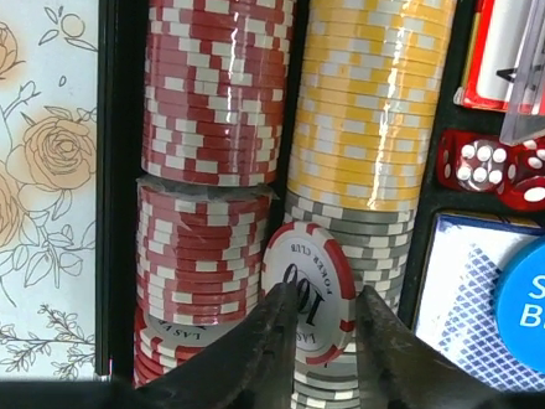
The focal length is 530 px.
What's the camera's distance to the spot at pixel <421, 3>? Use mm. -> 130 millimetres.
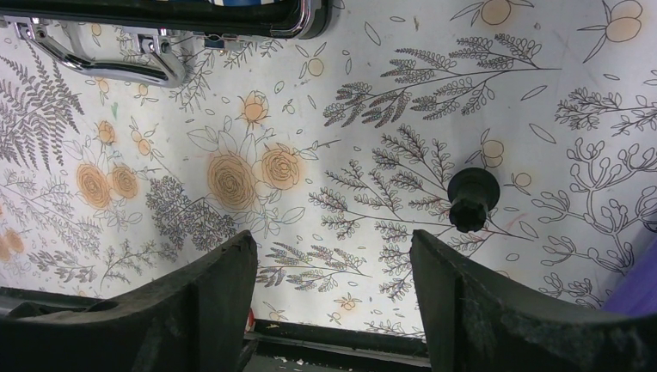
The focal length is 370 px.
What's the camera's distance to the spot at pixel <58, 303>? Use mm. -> 407 millimetres.
